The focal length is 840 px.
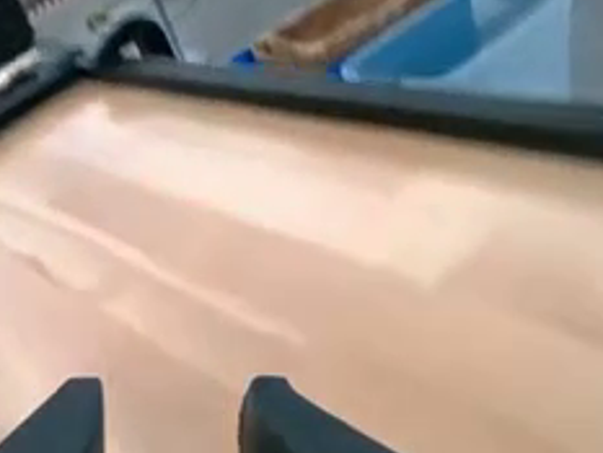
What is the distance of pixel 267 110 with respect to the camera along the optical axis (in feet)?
1.914

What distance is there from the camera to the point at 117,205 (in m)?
0.537

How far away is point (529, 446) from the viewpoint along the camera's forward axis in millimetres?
301

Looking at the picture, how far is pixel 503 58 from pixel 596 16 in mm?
590

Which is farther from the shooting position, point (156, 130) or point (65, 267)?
point (156, 130)

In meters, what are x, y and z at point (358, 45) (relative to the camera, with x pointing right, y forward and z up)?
(0.135, 2.384, 0.479)

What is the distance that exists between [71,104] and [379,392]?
1.616 ft

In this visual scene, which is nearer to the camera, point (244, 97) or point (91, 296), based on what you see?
point (91, 296)

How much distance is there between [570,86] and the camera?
7.487 feet

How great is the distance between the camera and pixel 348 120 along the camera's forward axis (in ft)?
1.752

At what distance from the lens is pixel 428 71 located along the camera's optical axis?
7.793ft

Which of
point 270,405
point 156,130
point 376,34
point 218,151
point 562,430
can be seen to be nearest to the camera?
point 270,405

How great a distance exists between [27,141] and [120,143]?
125 millimetres

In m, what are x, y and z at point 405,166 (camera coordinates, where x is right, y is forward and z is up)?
(0.050, 0.470, 0.030)

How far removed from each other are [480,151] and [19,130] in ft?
1.412

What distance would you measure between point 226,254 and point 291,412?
0.360 meters

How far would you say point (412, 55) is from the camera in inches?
91.81

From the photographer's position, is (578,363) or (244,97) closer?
(578,363)

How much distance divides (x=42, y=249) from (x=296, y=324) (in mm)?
211

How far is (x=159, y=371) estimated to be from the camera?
38.4 cm

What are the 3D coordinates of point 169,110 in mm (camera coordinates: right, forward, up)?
(-100, 644, 89)

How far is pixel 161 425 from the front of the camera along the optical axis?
354 millimetres

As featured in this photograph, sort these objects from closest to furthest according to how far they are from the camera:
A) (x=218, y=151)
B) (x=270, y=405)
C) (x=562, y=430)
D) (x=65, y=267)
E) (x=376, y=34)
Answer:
1. (x=270, y=405)
2. (x=562, y=430)
3. (x=65, y=267)
4. (x=218, y=151)
5. (x=376, y=34)
